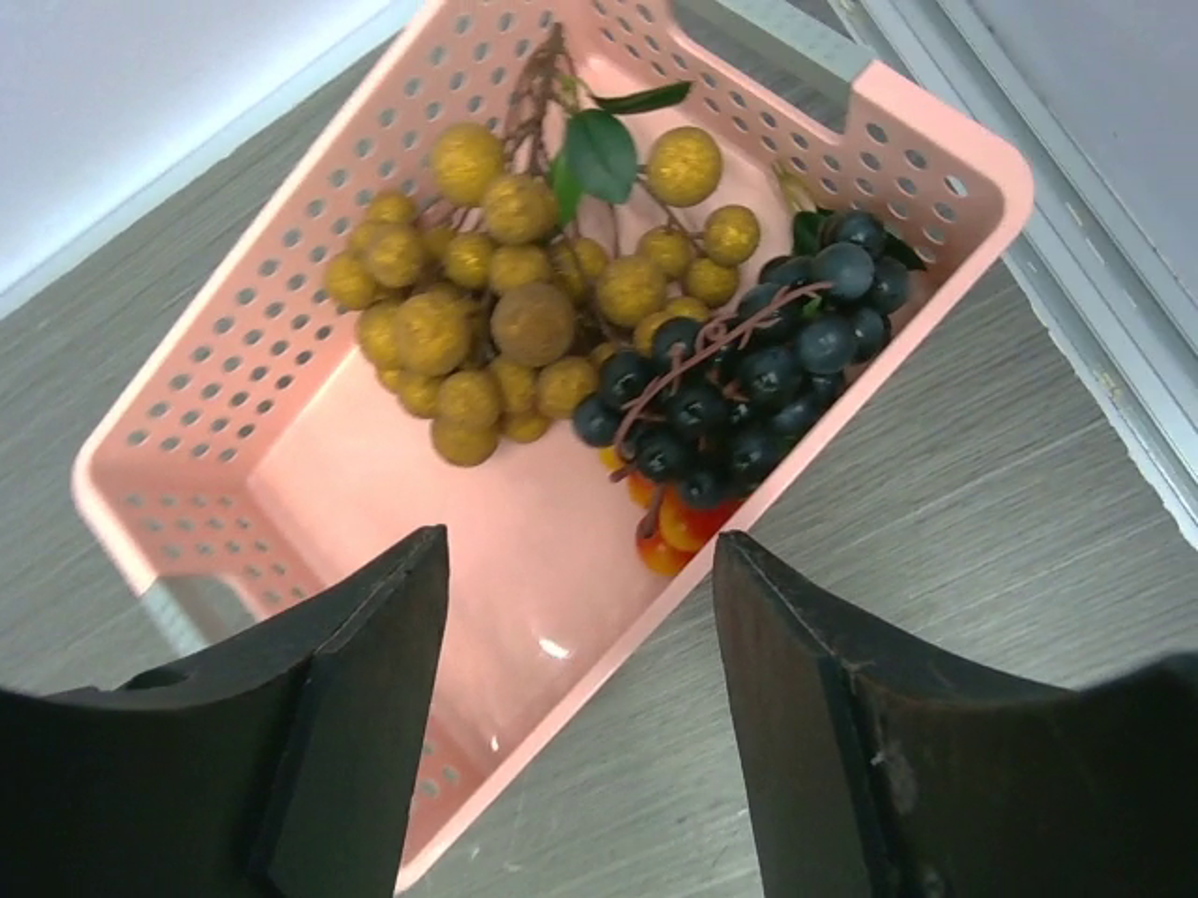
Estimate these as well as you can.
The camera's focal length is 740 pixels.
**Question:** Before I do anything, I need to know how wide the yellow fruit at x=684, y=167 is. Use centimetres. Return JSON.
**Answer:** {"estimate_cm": 2.6}

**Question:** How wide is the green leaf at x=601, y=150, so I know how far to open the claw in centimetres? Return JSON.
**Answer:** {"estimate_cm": 2.6}

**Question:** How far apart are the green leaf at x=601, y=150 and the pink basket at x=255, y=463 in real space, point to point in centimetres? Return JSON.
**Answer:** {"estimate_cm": 21.7}

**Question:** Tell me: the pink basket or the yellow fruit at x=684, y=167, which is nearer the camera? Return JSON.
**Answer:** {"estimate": "yellow fruit"}

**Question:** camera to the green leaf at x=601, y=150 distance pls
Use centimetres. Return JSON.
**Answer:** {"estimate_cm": 26.7}

